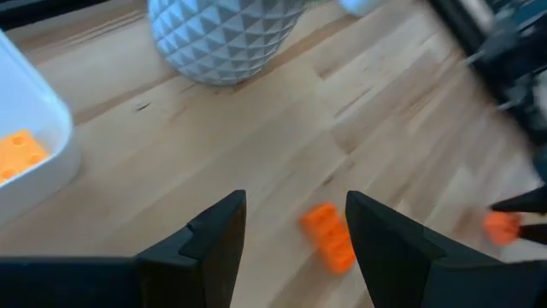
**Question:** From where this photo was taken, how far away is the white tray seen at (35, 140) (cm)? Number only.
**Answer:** 20

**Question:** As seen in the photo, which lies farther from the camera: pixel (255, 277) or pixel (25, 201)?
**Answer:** pixel (255, 277)

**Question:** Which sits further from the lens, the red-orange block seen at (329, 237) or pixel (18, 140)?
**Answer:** red-orange block seen at (329, 237)

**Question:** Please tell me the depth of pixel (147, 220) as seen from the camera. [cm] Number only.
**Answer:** 23

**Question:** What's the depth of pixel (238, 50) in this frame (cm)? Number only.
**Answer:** 23

